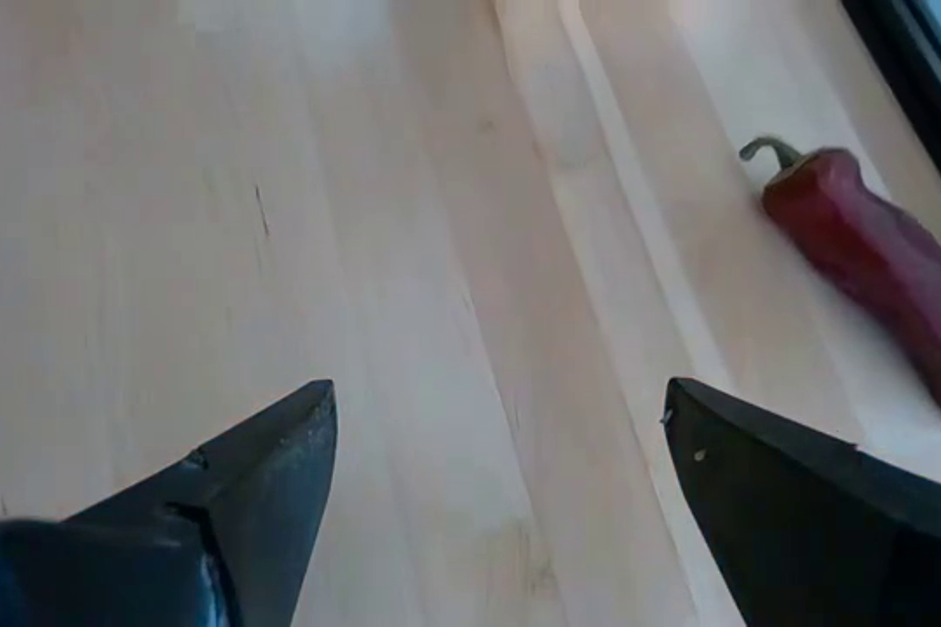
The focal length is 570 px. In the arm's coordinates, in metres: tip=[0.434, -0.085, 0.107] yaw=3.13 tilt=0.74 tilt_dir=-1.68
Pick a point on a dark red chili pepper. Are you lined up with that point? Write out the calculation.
Dark red chili pepper: pixel (866, 244)
Where the gripper would land if lowered straight down: (448, 466)
Offset right in the picture ≈ 0.161 m
Offset up in the picture ≈ 0.083 m
Picture right, in the arm's axes = (cos(yaw), sin(yaw)) = (cos(3.13), sin(3.13)) = (-1.000, 0.012)
Picture up, in the arm's axes = (-sin(yaw), cos(yaw)) = (-0.012, -1.000)
Move = offset right · picture right + offset up · picture up = 0.161 · (-1.000, 0.012) + 0.083 · (-0.012, -1.000) = (-0.162, -0.081) m
Goal = tip + move = (0.434, -0.085) + (-0.162, -0.081) = (0.272, -0.166) m
Distance to move = √((-0.162)² + (-0.081)²) = 0.181 m
Lined up (within 0.02 m)? 0.181 ≥ 0.02, so no
